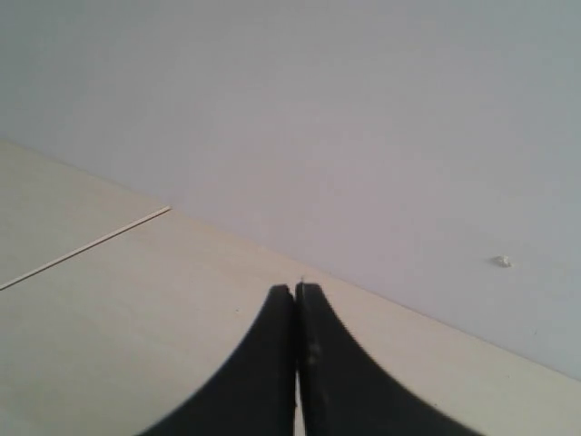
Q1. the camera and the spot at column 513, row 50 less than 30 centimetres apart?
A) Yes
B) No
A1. B

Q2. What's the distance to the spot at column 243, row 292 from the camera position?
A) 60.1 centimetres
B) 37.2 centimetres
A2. A

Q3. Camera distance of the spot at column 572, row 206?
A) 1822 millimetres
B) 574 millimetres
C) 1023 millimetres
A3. B

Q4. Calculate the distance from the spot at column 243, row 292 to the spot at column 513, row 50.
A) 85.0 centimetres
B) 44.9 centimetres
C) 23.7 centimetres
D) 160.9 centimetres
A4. B

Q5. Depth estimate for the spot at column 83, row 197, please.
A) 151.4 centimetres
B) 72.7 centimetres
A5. B

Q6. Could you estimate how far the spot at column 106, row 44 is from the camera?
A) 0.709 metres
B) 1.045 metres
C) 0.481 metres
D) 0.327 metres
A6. A

